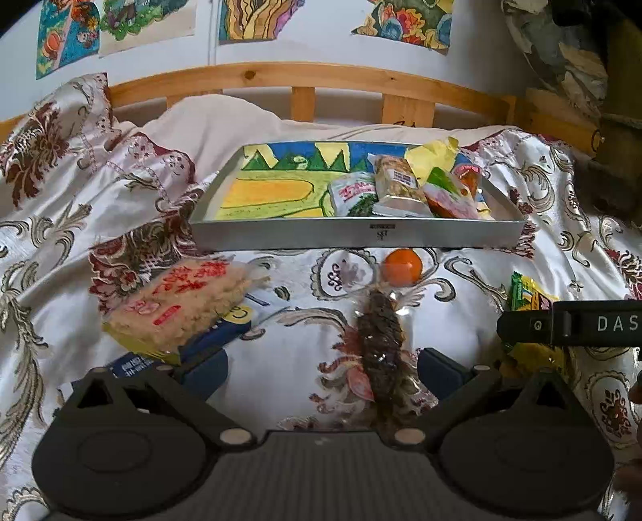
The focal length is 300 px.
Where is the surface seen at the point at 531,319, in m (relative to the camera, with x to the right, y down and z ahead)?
(0.120, 0.023, 0.140)

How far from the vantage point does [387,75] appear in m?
0.492

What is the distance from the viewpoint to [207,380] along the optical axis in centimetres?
11.3

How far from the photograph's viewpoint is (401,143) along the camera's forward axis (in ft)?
1.477

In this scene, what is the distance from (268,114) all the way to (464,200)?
0.387 metres

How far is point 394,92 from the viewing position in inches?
20.29

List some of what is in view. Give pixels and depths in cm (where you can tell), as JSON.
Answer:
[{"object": "silver painted-bottom tray", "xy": [361, 237], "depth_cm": 27.7}, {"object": "dark brown clear-wrapped snack stick", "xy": [381, 341]}]

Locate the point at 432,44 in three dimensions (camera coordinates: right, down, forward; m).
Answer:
(0.255, -0.547, 0.498)

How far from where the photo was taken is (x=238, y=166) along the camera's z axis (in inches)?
16.81

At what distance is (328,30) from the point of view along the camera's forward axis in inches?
18.67

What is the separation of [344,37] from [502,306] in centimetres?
62.2

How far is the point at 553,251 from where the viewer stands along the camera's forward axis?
0.262 metres

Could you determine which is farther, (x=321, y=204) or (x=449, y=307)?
(x=321, y=204)

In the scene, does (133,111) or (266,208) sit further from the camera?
(133,111)

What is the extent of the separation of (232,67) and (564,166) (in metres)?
0.618

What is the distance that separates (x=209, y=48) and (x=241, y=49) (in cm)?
7.3

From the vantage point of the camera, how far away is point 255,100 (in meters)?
0.508

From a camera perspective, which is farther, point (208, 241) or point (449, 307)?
point (208, 241)
